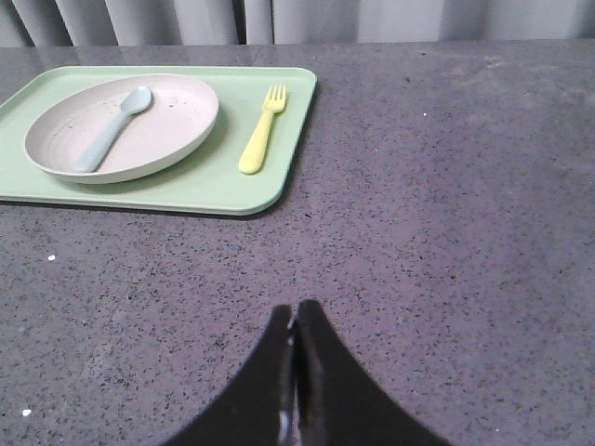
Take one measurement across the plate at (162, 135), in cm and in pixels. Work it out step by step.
Real span ≈ 19.1 cm
Edges: (25, 154), (218, 106)
Span in pixels = √((218 - 25)² + (154 - 106)²) = 199 px
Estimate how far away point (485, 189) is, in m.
0.39
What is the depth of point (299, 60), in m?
0.61
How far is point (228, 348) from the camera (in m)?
0.30
